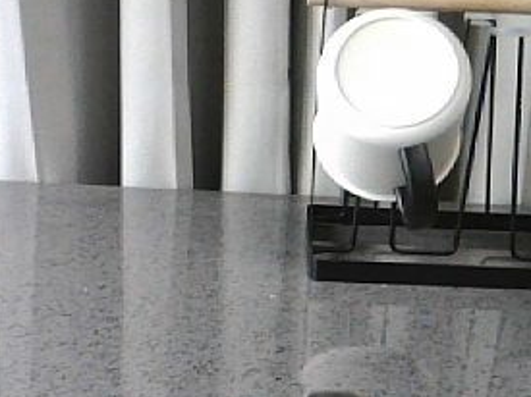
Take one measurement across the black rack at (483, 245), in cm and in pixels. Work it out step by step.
Real size ≈ 17.0 cm
Edges: (486, 286), (498, 28)
Size in pixels = √((498 − 486)² + (286 − 28)²) = 258 px
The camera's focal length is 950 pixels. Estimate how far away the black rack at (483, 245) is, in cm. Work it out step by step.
Distance from the camera = focal length × real size / size in pixels = 950 × 17.0 / 258 = 62.6 cm
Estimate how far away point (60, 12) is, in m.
0.75
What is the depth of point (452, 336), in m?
0.51
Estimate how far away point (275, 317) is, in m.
0.52
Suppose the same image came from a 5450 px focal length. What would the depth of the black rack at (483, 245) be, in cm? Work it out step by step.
Distance from the camera = focal length × real size / size in pixels = 5450 × 17.0 / 258 = 359.1 cm
